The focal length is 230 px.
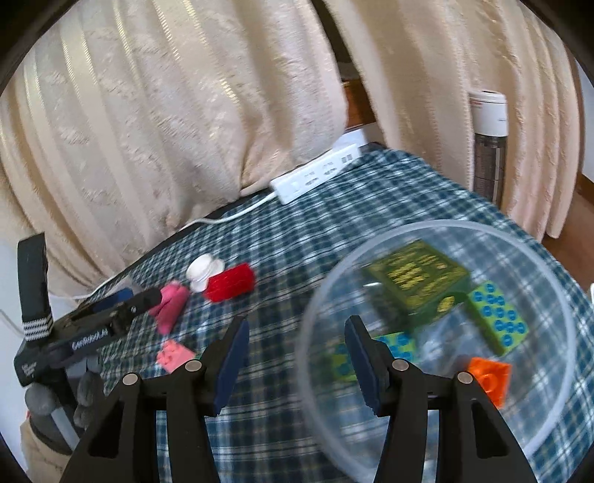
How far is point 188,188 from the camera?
1.376ft

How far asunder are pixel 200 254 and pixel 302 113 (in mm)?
300

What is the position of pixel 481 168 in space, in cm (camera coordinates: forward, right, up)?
(38.6, 44.0, 22.5)

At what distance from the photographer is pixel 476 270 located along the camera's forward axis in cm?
17.1

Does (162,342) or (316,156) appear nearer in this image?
(162,342)

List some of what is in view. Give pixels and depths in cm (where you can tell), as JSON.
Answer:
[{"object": "orange brick", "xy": [490, 375]}, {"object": "clear plastic bowl", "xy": [427, 225]}, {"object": "green box", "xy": [416, 279], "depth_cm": 15.0}]

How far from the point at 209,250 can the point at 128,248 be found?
0.35m

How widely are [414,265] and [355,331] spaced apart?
9.4cm

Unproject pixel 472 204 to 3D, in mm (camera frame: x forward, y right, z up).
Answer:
(223, 219, 73)

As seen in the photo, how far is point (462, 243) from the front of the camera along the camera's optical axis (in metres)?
0.19

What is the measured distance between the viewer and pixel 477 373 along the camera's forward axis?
10.3cm

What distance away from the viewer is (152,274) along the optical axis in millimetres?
433

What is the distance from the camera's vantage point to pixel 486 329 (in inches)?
4.96

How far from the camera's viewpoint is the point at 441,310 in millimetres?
139

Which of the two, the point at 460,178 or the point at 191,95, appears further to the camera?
the point at 460,178

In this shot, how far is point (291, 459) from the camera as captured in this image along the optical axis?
0.12 metres

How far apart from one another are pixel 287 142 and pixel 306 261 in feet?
0.73

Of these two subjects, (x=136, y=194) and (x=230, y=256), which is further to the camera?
(x=136, y=194)
